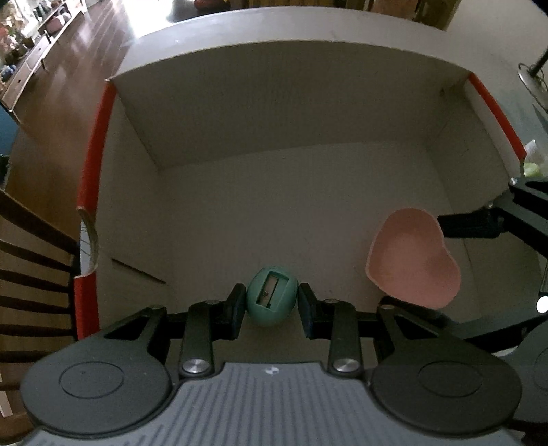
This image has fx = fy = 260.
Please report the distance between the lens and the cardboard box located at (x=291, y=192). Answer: Roughly 8.1 inches
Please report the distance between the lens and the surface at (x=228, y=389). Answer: Roughly 2.0 inches
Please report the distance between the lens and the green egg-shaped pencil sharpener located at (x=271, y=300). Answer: Roughly 5.6 inches
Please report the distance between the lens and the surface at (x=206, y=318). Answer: Roughly 3.6 inches
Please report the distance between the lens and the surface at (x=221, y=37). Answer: Roughly 11.4 inches
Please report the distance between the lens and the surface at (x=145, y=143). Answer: Roughly 6.6 inches
